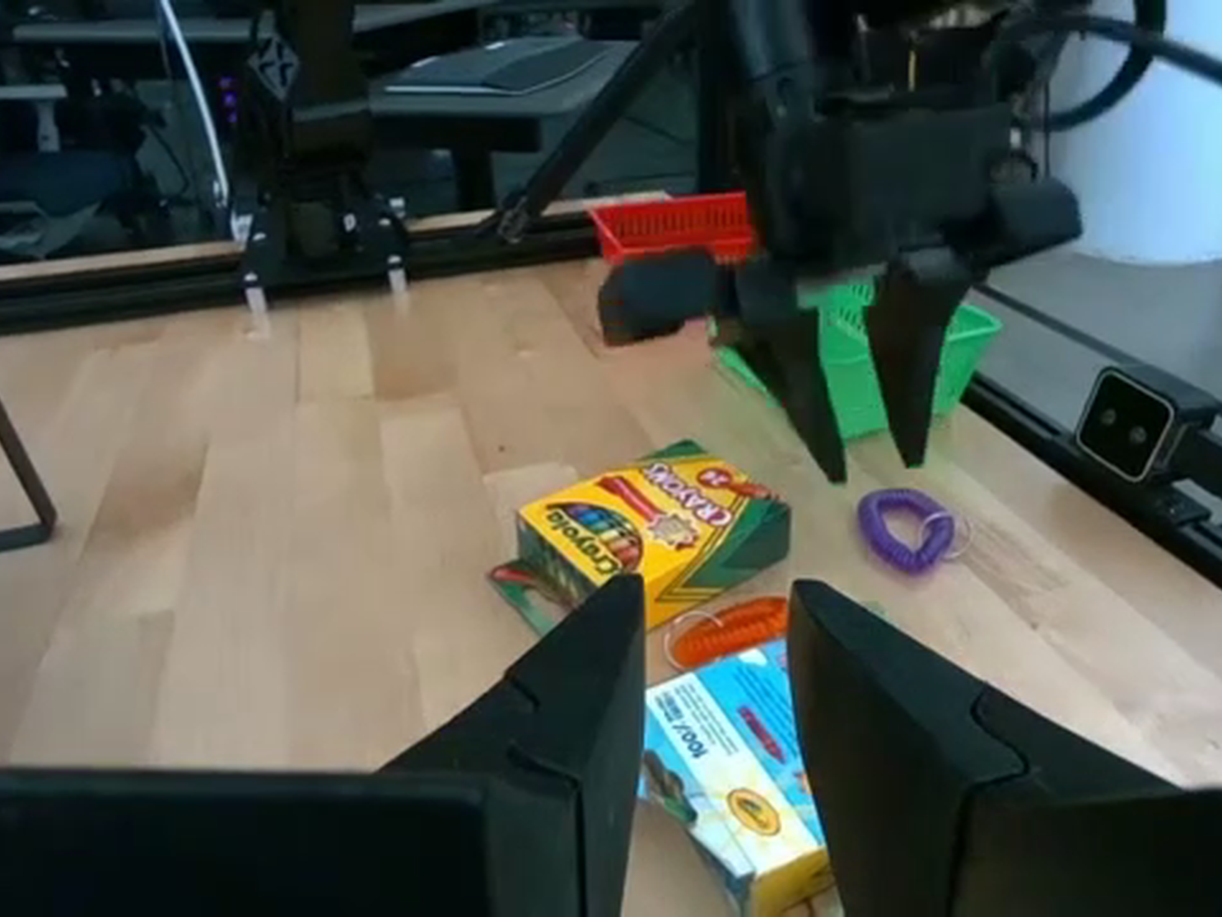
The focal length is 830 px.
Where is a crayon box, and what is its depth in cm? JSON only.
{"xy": [678, 520], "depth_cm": 35.3}
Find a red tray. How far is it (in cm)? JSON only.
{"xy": [701, 220], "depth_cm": 67.0}
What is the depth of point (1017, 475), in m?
0.426
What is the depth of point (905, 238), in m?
0.298
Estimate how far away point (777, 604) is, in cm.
34.3
